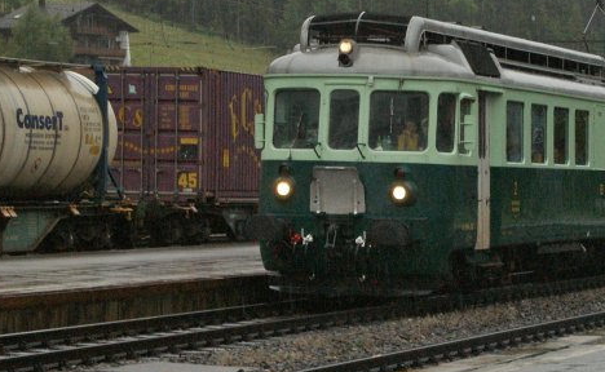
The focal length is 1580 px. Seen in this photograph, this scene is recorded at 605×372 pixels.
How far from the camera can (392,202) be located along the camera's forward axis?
58.5 ft

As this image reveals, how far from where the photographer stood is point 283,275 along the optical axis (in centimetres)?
1936

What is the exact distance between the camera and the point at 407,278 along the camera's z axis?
18795mm

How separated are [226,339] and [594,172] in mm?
7174

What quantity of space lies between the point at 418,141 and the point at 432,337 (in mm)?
2711

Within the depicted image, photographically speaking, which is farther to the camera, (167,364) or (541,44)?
(541,44)

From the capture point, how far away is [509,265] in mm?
20363

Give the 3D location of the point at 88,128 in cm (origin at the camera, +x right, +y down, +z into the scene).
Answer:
(-392, -106, 2946)

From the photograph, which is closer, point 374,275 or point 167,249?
point 374,275

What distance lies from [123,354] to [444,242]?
14.2ft

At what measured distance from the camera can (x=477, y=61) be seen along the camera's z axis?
18.6 meters

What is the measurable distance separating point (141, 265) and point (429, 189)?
30.7 ft

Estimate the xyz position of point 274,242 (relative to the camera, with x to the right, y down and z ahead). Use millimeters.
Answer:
(-317, 647, 18334)

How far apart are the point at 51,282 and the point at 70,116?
7481mm

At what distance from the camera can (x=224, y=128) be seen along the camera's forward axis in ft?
112

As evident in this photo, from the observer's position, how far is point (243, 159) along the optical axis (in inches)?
1384

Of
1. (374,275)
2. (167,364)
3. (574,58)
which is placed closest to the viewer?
(167,364)

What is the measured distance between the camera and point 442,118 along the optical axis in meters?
18.0

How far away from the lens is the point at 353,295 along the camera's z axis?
20.4 meters

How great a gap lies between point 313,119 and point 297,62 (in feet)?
2.43

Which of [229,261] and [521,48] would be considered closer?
[521,48]

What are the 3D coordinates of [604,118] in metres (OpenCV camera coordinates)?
(4.22, -0.95, 21.87)

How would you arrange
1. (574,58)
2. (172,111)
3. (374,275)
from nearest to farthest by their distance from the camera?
(374,275)
(574,58)
(172,111)
